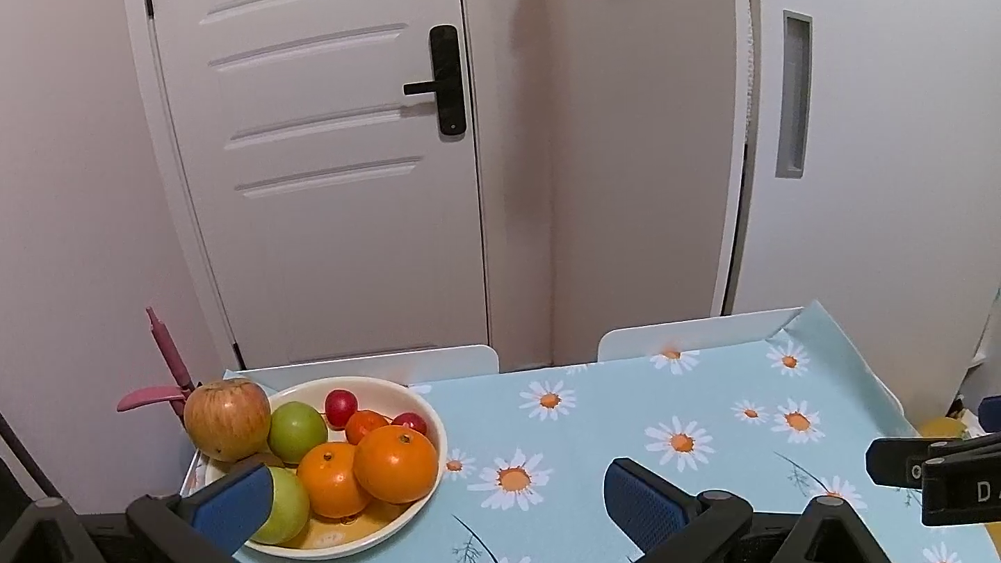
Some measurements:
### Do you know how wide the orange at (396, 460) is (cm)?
5.8 centimeters

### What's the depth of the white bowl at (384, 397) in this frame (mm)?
471 millimeters

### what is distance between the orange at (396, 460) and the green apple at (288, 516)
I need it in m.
0.083 meters

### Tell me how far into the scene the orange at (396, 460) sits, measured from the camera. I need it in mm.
341 millimeters

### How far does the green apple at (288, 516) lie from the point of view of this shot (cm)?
32.3 centimeters

